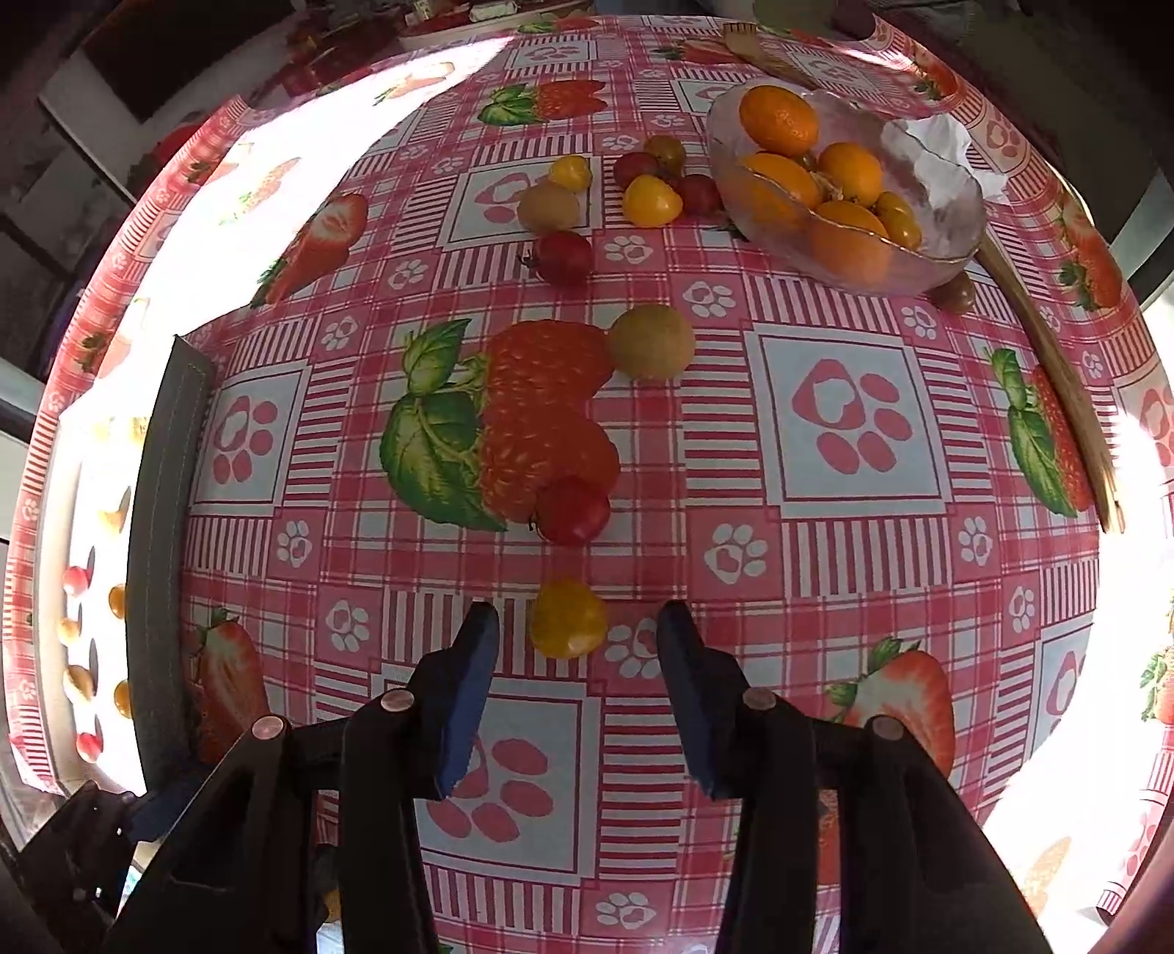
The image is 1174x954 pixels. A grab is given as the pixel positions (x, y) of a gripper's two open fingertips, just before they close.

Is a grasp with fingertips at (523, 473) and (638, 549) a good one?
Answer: Yes

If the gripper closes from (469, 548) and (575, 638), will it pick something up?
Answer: No

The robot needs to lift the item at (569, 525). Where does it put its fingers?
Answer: [[510, 555], [635, 481]]

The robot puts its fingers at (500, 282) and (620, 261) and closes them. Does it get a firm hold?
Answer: Yes

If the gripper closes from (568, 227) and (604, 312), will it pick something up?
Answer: No

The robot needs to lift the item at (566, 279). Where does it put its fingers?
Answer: [[471, 274], [655, 273]]

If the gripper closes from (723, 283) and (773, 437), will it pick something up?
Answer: No

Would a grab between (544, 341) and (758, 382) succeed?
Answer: Yes

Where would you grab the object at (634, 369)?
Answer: [[582, 352], [718, 364]]

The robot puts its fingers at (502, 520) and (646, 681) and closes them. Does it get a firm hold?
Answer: No

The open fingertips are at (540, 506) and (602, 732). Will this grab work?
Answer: No

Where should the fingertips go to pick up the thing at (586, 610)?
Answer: [[513, 622], [635, 616]]

